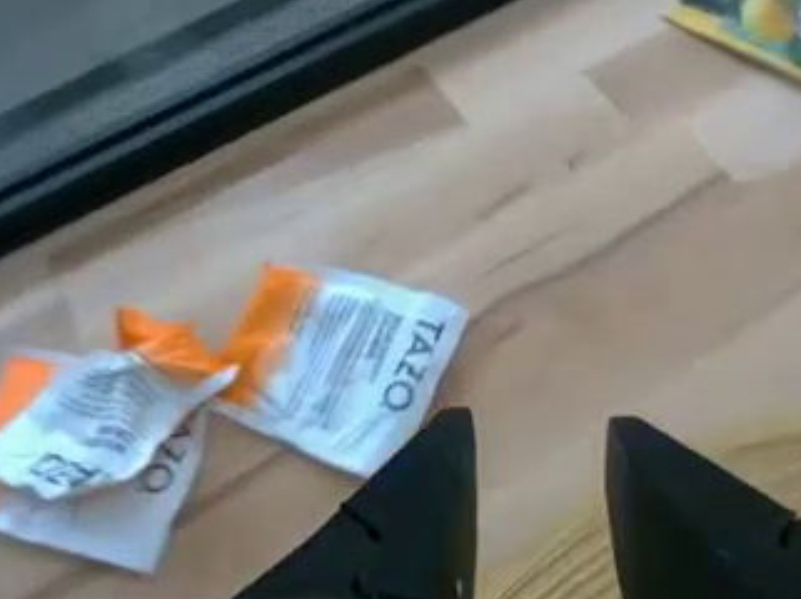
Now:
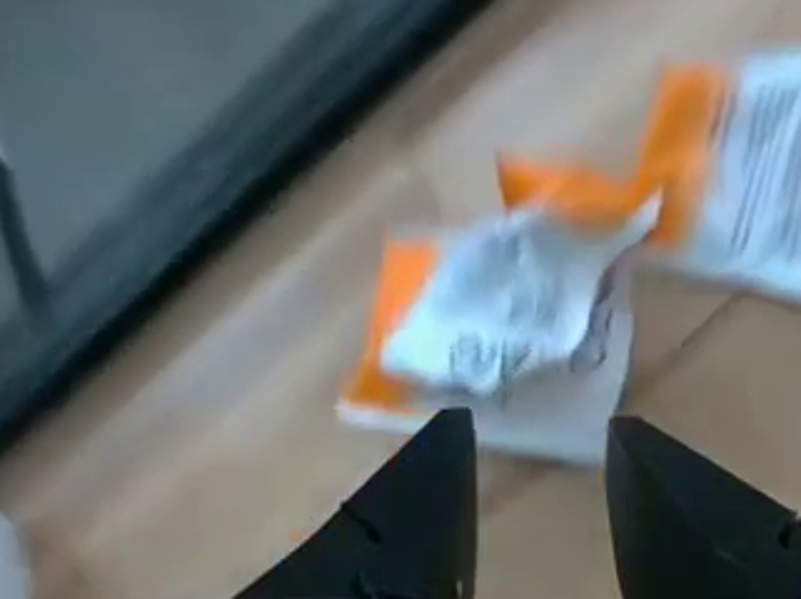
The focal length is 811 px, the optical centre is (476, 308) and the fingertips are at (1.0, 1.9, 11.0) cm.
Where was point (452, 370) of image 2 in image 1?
[30, 480]
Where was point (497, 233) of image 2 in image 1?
[105, 367]
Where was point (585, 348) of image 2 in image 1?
[146, 476]
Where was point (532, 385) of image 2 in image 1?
[97, 501]
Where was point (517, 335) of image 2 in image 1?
[93, 457]
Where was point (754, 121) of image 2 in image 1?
[322, 322]
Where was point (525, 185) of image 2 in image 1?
[136, 335]
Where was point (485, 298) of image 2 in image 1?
[79, 419]
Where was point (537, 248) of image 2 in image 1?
[132, 387]
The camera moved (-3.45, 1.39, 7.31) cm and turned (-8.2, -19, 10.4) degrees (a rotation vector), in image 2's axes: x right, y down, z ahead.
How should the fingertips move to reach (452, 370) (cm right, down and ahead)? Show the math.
Same point in image 1: (30, 480)
Lens distortion: small
Without the rotation = (30, 480) rotated by (8.2, 19, -10.4) degrees = (363, 394)
Shift in x = 363 - 452 = -89 px
Pixels from centre = 363 - 476 = -113 px
Depth = (focal length × move right - pixels from centre × move ahead) / shift = (811 × (-3.45) - (-113) × 7.31) / (-89) = (-2797.95 - (-826.03)) / (-89) = -1971.92 / (-89) = 22.2 cm
Right of the camera = (x - centre x) × depth / focal length = (452 - 476) × 22.2 / 811 = -0.7 cm
Down from the camera = (y - centre y) × depth / focal length = (370 - 308) × 22.2 / 811 = 1.7 cm
Offset = (right, down, depth) - fingertips = (-0.7, 1.7, 22.2) - (1.0, 1.9, 11.0) = (-1.7, -0.2, 11.2) cm
Would closing now pinch that exact spot? no
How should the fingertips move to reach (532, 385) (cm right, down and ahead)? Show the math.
Same point in image 1: (97, 501)
Lens distortion: small
Without the rotation = (97, 501) rotated by (8.2, 19, -10.4) degrees = (420, 405)
Shift in x = 420 - 532 = -112 px
Pixels from centre = 420 - 476 = -56 px
Depth = (focal length × move right - pixels from centre × move ahead) / shift = (811 × (-3.45) - (-56) × 7.31) / (-112) = (-2797.95 - (-409.36)) / (-112) = -2388.59 / (-112) = 21.3 cm
Right of the camera = (x - centre x) × depth / focal length = (532 - 476) × 21.3 / 811 = 1.5 cm
Down from the camera = (y - centre y) × depth / focal length = (385 - 308) × 21.3 / 811 = 2.0 cm
Offset = (right, down, depth) - fingertips = (1.5, 2.0, 21.3) - (1.0, 1.9, 11.0) = (0.5, 0.1, 10.3) cm
Would closing now pinch that exact spot? no
